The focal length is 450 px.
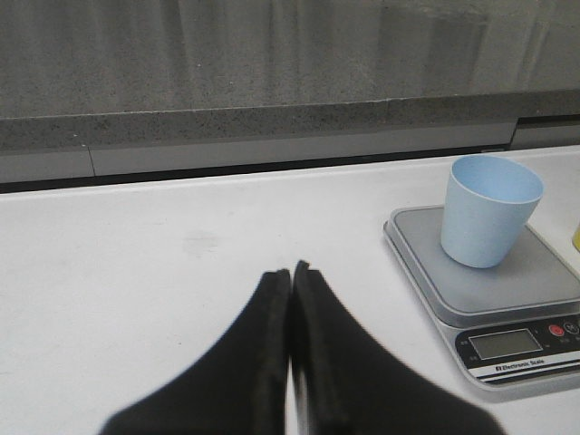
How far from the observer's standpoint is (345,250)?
18.55 inches

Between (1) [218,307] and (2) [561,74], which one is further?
(2) [561,74]

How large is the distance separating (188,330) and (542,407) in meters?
0.28

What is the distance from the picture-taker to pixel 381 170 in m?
0.60

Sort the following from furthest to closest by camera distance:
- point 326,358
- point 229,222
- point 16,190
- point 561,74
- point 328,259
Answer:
point 561,74 → point 16,190 → point 229,222 → point 328,259 → point 326,358

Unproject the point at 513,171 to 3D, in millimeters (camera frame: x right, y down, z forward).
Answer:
(198, -24, 400)

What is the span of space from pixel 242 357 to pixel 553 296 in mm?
391

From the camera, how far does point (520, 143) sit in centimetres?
67.5

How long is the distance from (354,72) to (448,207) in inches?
11.96

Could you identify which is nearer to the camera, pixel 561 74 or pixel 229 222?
pixel 229 222

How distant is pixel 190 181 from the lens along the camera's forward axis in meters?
0.57

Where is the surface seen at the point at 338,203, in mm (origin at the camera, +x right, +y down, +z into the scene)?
(58, 5, 539)

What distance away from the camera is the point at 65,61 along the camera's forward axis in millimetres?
626

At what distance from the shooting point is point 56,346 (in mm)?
365

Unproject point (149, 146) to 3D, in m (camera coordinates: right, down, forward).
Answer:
(-0.172, -0.064, 0.545)

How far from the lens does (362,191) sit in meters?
0.56

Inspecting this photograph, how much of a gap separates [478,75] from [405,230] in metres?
0.33

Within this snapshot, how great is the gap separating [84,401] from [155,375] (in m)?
0.05

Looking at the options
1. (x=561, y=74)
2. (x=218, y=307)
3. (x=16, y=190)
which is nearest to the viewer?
(x=218, y=307)

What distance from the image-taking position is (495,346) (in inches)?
14.09

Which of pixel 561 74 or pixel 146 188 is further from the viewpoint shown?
pixel 561 74

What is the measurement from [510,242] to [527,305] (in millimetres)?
53

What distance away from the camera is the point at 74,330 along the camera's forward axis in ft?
1.24
